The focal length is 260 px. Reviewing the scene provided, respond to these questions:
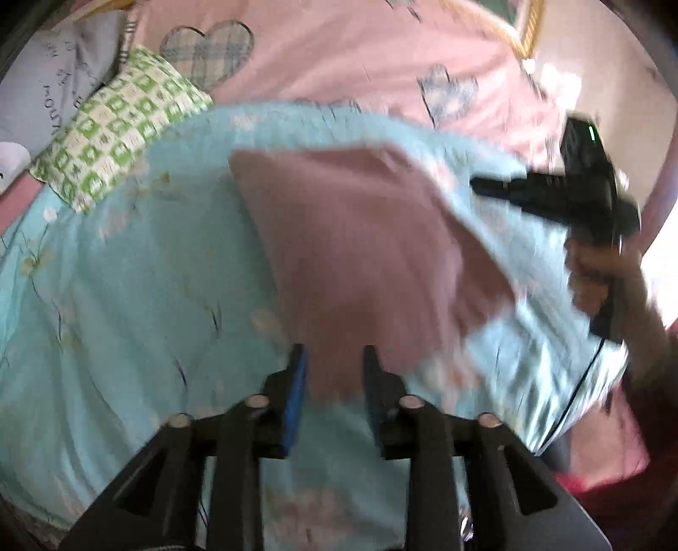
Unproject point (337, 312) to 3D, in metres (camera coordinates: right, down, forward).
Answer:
(0.002, 0.018, 0.175)

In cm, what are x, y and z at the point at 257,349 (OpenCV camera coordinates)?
(-5.5, 4.7, 18.2)

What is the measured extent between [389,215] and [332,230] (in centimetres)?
6.1

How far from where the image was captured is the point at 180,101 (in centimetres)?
35.1

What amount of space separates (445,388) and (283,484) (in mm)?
141

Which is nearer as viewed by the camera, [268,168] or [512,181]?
[512,181]

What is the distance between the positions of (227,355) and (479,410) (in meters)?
0.207

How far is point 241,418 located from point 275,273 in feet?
0.458

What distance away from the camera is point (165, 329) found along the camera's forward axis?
17.3cm

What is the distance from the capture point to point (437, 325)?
7.03 inches

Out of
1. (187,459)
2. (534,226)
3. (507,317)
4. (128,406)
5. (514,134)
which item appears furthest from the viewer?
(514,134)

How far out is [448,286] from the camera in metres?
0.201

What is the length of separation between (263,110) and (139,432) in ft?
1.811

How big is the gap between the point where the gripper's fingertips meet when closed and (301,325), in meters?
0.052

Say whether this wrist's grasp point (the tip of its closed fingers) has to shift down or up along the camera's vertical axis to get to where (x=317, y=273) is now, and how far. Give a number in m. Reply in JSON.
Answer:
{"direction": "up", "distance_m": 0.043}

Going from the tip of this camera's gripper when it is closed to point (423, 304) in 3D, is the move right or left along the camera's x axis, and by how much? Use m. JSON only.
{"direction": "right", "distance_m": 0.065}

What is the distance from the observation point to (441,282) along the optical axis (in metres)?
0.198

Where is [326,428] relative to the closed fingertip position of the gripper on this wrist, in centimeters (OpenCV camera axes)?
(-0.4, 5.9, 2.3)

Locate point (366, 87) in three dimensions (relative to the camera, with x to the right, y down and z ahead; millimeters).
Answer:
(76, -453, 472)

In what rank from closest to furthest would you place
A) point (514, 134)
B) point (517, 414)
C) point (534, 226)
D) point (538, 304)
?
point (517, 414), point (538, 304), point (534, 226), point (514, 134)

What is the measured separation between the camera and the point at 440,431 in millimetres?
60

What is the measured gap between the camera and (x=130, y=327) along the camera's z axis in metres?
0.164

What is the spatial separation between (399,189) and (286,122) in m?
0.305

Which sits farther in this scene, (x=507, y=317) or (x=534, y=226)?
(x=534, y=226)

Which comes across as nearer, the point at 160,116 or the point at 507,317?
the point at 507,317

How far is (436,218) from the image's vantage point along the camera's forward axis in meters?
0.244

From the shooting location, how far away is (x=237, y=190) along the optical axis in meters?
0.305
